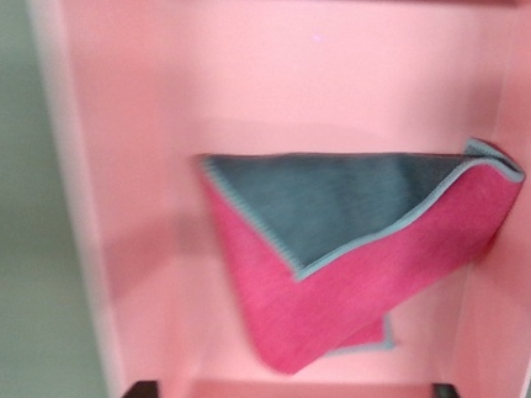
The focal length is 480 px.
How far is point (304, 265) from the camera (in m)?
0.337
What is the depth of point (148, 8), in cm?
27.6
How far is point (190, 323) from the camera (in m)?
0.376
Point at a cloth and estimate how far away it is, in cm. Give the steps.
Pixel: (354, 259)
Opposite edges: (226, 266), (484, 251)
Apparent size = √((484 − 226)² + (266 − 251)²) = 258 px
Actual size ≈ 18.0 cm
Distance from the camera = focal length × actual size ÷ apparent size = 480 × 18.0 ÷ 258 = 33.5 cm
